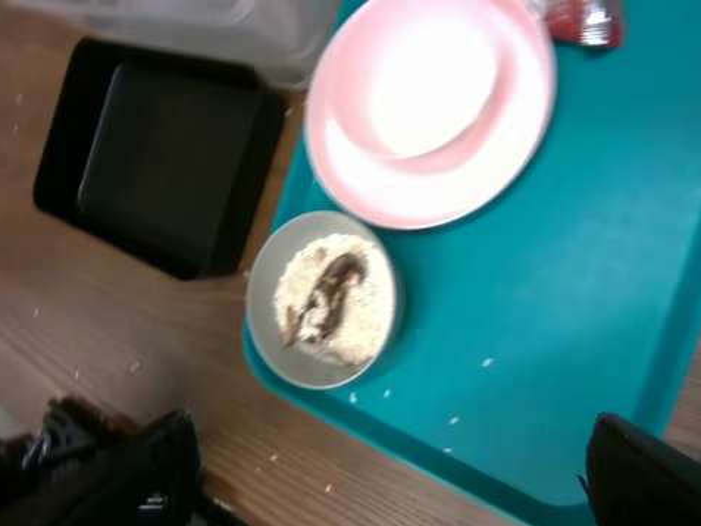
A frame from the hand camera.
Query: How distant is the grey bowl at x=299, y=368 from the gripper fingertips, in cm? Tell me briefly.
Result: 25.7 cm in a straight line.
